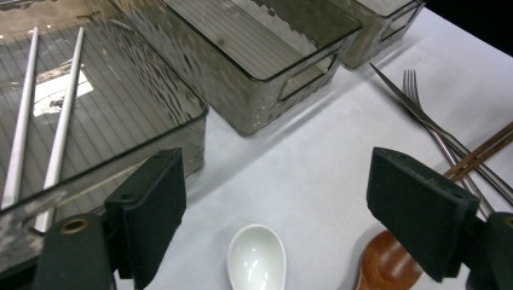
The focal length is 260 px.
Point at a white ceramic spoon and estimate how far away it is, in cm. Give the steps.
Position in the image: (257, 259)
Edges: (228, 256), (286, 256)
Size in pixels = 286 - 228 = 58 px
Actual size ~ 4.2 cm
Depth = focal length * actual size / size in pixels = 260 * 4.2 / 58 = 18.8 cm
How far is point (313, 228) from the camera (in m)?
0.221
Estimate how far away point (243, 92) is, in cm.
21.3
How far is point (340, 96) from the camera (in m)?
0.314
